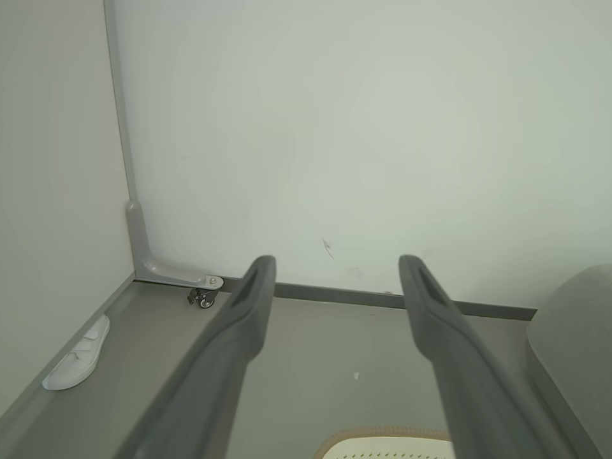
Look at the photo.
Input: What's the 3D distance the spot at (x=361, y=105) to the spot at (x=48, y=25) in cm? Format: JSON
Output: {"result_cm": 49}
Input: How much depth separates the spot at (x=83, y=72) from the spot at (x=211, y=185) in cm? Format: JSON
Output: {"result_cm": 19}
Input: The spot at (x=540, y=329) — depth in cm? Format: JSON
Output: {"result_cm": 60}
Input: Depth estimate for the spot at (x=488, y=235), please. Use cm. Format: JSON
Output: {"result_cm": 71}
Input: How far off is the spot at (x=361, y=105) from whoever took this picture in cm? Format: JSON
Output: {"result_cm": 59}
Input: I'm wondering how far the spot at (x=540, y=329) is from the spot at (x=211, y=185). Use cm. Format: JSON
Output: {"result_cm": 77}
